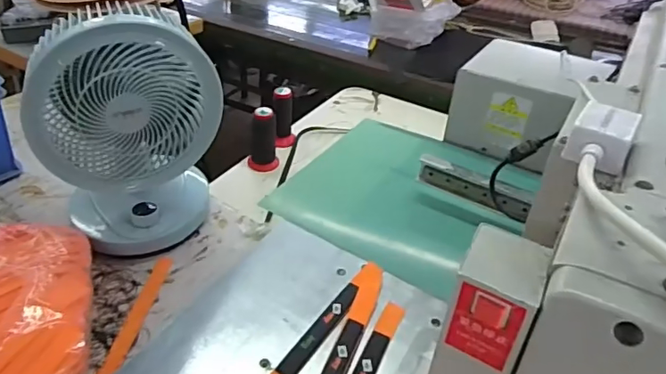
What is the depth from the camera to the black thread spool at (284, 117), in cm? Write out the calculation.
Edges: (282, 86), (283, 148)
Real span across the line of sight: about 12.5 cm
Span in pixels = sqrt((283 - 282)^2 + (148 - 86)^2) = 62 px
Focal length: about 510 px
Distance from the camera = focal length * real span / span in pixels = 510 * 12.5 / 62 = 102.8 cm
